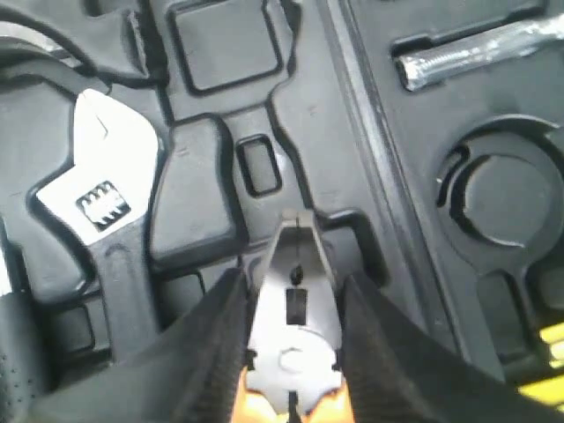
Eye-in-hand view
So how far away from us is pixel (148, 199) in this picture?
0.168 m

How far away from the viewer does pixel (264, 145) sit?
0.188 m

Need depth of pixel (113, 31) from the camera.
0.174 m

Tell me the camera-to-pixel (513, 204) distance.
0.176 m

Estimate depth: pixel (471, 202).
0.175 m

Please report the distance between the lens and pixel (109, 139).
0.170 m

